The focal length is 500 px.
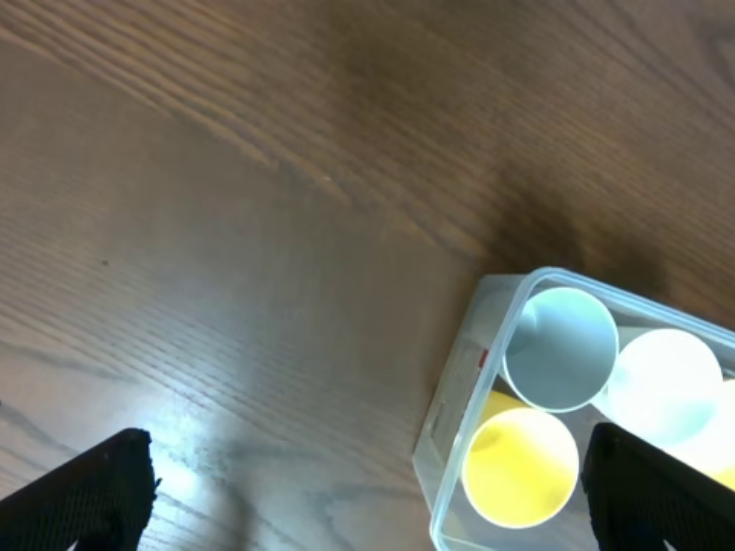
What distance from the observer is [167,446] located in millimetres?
361

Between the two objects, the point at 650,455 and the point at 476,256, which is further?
the point at 476,256

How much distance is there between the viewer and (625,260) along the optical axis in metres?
0.406

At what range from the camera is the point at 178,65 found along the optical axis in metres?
0.341

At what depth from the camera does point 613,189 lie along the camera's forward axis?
1.311 feet

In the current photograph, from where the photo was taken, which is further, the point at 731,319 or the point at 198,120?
the point at 731,319

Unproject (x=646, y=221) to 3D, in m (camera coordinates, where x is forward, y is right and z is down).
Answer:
(0.406, 0.227, -0.044)

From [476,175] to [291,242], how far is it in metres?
0.149

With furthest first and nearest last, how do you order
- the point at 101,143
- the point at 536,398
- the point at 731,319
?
the point at 731,319 > the point at 101,143 > the point at 536,398

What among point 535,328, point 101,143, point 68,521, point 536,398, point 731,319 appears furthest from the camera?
point 731,319

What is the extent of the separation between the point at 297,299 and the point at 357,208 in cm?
8.0

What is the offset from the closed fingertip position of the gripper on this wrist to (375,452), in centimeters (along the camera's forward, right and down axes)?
(29.1, 0.9, 10.4)

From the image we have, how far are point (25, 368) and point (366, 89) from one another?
12.30 inches

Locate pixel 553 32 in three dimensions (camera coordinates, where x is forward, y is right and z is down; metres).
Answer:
(0.381, 0.142, -0.186)

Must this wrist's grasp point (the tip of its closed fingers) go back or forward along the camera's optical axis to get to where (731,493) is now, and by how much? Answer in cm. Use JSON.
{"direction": "back", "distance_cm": 2.8}

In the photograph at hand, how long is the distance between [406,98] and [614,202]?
0.615ft

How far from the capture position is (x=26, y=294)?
1.106 ft

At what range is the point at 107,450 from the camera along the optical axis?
8.0 centimetres

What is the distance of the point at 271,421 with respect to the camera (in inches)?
14.63

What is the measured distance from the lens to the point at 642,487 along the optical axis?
76 mm

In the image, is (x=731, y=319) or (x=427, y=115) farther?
(x=731, y=319)

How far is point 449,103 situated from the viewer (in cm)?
37.3

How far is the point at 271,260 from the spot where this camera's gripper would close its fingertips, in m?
0.279

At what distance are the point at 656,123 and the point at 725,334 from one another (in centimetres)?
18.3

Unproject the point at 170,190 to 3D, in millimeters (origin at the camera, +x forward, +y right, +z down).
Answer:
(347, -138, -60)

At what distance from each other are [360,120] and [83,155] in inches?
7.65

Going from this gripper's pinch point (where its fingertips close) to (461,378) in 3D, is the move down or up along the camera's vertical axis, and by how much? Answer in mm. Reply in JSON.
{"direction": "down", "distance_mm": 36}
